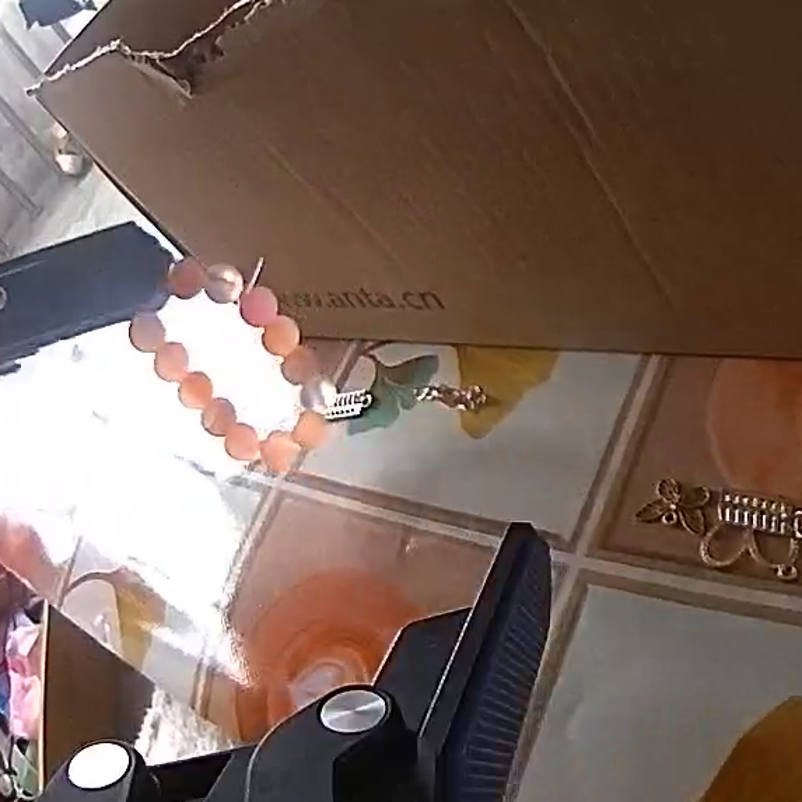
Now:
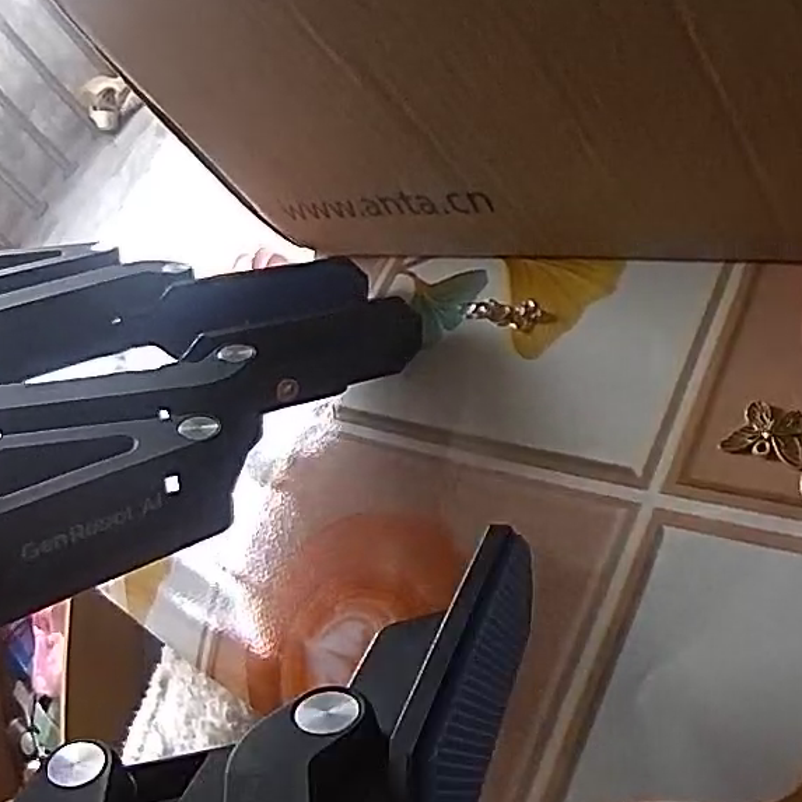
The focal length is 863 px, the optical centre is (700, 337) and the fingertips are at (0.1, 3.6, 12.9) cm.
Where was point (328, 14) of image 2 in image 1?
[295, 147]
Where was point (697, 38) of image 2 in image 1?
[603, 182]
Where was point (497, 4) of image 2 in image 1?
[437, 149]
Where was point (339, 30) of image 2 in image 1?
[305, 160]
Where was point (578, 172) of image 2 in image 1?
[512, 280]
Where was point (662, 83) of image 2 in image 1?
[578, 215]
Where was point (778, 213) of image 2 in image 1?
[682, 316]
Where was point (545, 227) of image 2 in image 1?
[486, 322]
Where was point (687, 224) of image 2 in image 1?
[607, 323]
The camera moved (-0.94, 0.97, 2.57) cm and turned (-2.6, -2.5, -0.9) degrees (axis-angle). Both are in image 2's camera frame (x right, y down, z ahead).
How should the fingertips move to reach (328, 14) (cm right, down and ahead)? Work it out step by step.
Same point in image 1: (295, 147)
Lens distortion: too large to triangulate
Estimated depth ≈ 13.5 cm
Right of the camera ≈ -6.6 cm
Down from the camera ≈ -5.7 cm
From the fingertips = (right, down, depth) − fingertips = (-6.6, -5.7, 13.5) − (0.1, 3.6, 12.9) = (-6.7, -9.3, 0.6) cm
Between the fingers? no
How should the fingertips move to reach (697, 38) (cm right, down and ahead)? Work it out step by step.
Same point in image 1: (603, 182)
Lens distortion: too large to triangulate
Estimated depth ≈ 11.9 cm
Right of the camera ≈ 0.0 cm
Down from the camera ≈ -4.3 cm
From the fingertips = (right, down, depth) − fingertips = (0.0, -4.3, 11.9) − (0.1, 3.6, 12.9) = (-0.1, -7.9, -1.0) cm
Between the fingers? no
